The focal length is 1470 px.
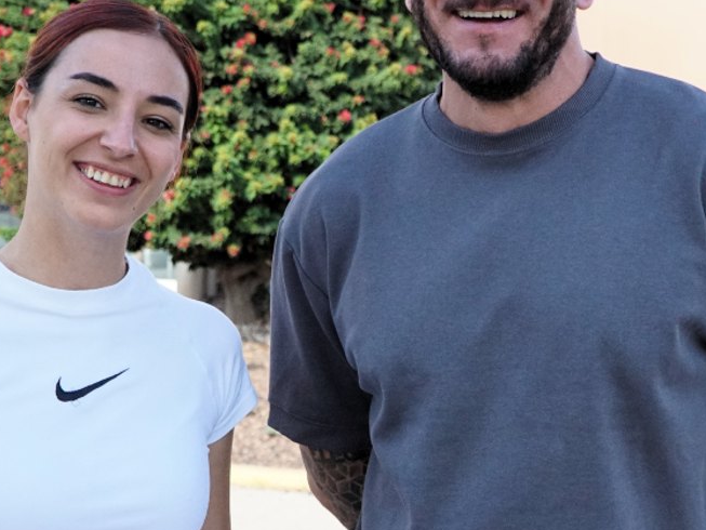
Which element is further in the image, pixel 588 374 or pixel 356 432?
pixel 356 432

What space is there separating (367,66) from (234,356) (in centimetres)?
614

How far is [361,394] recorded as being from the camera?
2474 millimetres

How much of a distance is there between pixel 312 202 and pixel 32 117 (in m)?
0.46

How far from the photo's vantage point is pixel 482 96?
219cm

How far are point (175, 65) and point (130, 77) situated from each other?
0.30 feet

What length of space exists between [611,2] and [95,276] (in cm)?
994

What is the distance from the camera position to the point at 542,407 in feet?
6.84

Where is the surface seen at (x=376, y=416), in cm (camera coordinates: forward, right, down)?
(225, 4, 23)

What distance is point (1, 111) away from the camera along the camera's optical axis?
8.66 metres

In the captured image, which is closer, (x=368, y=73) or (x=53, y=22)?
(x=53, y=22)

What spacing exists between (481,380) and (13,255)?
73cm

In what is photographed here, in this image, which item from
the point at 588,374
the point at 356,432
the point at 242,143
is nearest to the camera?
the point at 588,374

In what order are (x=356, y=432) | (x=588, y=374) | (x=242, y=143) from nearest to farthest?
(x=588, y=374) < (x=356, y=432) < (x=242, y=143)

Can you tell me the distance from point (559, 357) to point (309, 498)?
490 cm

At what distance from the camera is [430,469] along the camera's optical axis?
84.4 inches

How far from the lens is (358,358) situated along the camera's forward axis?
2.24 m

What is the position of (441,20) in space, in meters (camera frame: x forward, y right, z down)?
(2.24, 0.13, -0.37)

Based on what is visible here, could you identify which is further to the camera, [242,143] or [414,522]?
[242,143]

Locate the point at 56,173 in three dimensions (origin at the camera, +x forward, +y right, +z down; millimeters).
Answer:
(2208, -449, -138)

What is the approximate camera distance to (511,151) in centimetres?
220

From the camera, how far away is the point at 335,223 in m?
2.32

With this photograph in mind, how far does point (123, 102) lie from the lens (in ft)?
7.28
